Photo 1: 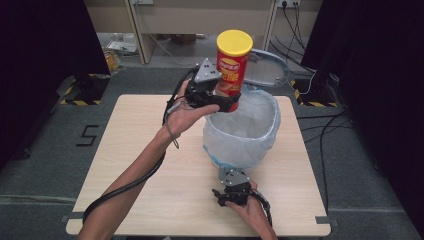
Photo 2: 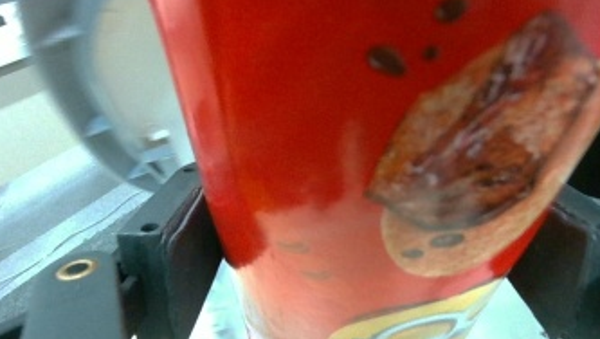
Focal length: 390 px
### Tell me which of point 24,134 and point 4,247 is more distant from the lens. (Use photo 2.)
point 4,247

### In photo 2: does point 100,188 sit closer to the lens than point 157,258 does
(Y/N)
N

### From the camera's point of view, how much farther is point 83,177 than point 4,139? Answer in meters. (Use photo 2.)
0.57 metres

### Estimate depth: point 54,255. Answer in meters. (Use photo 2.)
1.54 metres

